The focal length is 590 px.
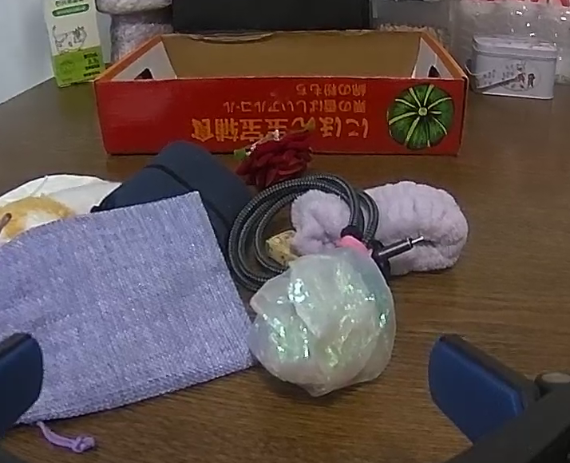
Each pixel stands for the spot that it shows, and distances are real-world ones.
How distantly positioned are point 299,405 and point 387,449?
0.151 feet

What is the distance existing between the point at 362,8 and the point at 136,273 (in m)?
0.536

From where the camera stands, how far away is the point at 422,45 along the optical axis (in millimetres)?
658

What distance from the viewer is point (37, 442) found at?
23.7 cm

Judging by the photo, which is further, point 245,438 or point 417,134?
point 417,134

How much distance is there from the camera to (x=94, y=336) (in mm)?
263

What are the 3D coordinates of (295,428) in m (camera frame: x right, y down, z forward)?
(0.006, 0.086, 0.250)

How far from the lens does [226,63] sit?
70.5 cm

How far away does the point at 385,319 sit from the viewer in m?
0.249

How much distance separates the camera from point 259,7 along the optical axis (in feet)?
2.374

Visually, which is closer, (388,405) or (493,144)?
(388,405)

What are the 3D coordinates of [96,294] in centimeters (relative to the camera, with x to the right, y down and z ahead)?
(-8.9, 3.1, 27.0)

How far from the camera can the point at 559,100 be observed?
66.3cm

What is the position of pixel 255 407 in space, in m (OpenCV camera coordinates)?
(-0.013, 0.080, 0.261)

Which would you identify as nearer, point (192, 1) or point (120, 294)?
point (120, 294)

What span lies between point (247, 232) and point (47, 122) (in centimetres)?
38.8

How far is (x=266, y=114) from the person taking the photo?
19.74 inches

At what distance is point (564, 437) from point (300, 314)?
6.64 inches

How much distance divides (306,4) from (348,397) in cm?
57.0

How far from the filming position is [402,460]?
9.09 inches

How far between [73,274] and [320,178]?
0.556 ft

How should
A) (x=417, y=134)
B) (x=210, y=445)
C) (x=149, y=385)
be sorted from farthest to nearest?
(x=417, y=134)
(x=149, y=385)
(x=210, y=445)

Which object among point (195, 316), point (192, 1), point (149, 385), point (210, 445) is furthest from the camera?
point (192, 1)
